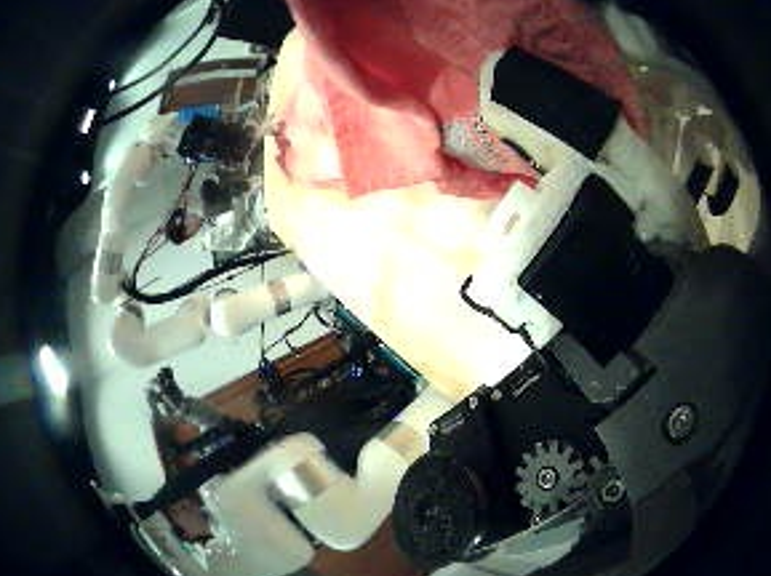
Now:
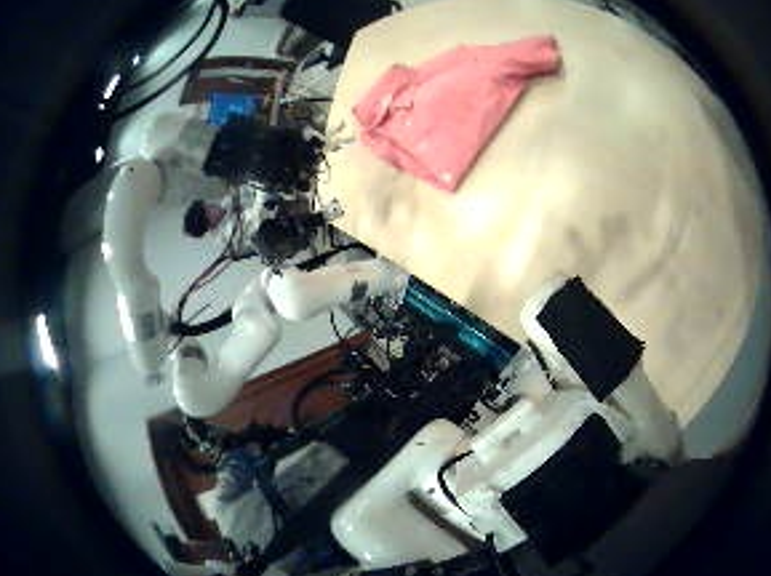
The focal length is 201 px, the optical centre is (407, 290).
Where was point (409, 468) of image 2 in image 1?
[269, 466]
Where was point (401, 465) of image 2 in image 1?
[266, 463]
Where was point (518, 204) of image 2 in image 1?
[384, 218]
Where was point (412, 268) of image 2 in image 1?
[324, 281]
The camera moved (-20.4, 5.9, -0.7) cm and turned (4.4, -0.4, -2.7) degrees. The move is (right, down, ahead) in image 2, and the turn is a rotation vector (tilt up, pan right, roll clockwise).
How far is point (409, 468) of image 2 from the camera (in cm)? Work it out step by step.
Match in image 1: (269, 466)
Lens distortion: too large to triangulate
Depth by eye ≈ 17.2 cm
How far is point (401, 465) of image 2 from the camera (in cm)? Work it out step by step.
Match in image 1: (266, 463)
Lens distortion: too large to triangulate
Depth by eye ≈ 17.6 cm
